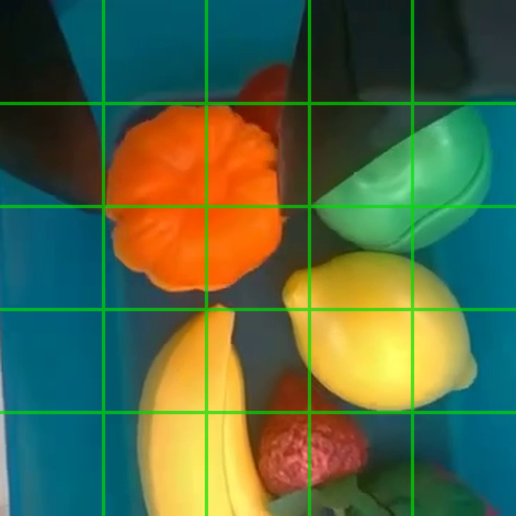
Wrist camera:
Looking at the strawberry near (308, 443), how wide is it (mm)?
Probably around 27 mm.
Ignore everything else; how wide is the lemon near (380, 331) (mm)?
About 47 mm across.
